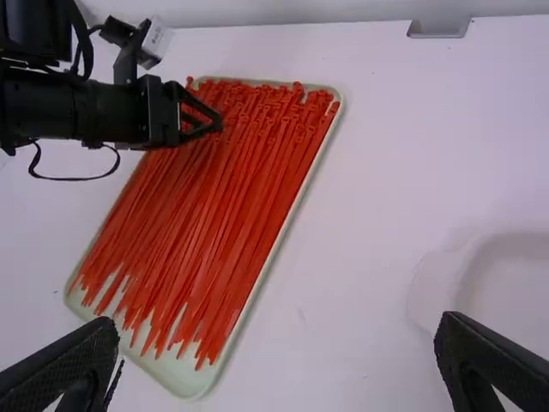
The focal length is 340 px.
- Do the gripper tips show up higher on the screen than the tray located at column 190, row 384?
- yes
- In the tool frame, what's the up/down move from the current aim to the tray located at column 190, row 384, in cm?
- 21.9 centimeters down
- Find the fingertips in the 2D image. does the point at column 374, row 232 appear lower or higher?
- higher
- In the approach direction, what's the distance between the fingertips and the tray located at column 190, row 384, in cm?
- 14.6 centimeters
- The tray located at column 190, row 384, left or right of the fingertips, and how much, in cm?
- 8.4 centimeters to the left
